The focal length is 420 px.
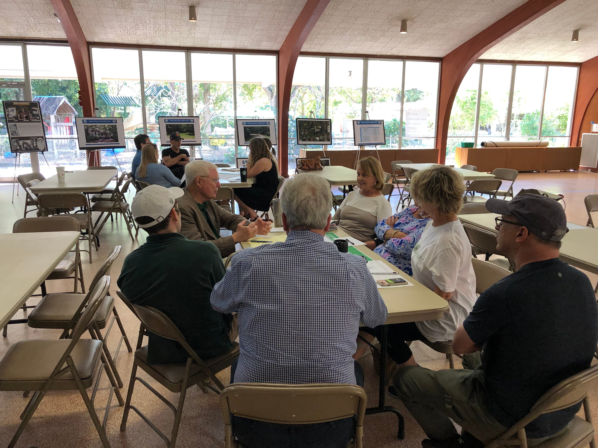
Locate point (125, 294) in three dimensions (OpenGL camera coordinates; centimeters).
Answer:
(-73, -30, -175)

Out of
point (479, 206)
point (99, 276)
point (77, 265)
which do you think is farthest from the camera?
point (479, 206)

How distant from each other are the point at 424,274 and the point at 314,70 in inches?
397

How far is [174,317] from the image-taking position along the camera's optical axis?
5.67 feet

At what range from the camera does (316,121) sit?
955cm

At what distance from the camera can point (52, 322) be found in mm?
2246

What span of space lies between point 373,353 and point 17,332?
250 centimetres

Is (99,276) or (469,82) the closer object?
(99,276)

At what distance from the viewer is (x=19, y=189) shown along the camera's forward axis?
9320 mm

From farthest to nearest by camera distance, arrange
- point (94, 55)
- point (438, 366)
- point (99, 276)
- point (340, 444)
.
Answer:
point (94, 55) → point (438, 366) → point (99, 276) → point (340, 444)

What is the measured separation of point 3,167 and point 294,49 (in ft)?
24.9

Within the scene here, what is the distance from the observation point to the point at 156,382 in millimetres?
2445

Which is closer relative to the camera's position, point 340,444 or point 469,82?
point 340,444

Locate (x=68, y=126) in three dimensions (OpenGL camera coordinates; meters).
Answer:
(-5.64, 2.39, -10.19)

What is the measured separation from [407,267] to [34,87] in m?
10.6

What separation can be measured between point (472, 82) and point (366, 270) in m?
12.7

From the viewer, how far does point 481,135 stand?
1278 cm

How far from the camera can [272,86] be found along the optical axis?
1091 cm

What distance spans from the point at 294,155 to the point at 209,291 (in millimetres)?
10301

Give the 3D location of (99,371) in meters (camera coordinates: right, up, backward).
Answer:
(-1.04, -0.77, -2.16)

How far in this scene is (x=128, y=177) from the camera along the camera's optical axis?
5871 mm

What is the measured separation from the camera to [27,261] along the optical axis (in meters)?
2.23

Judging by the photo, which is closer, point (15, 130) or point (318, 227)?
point (318, 227)
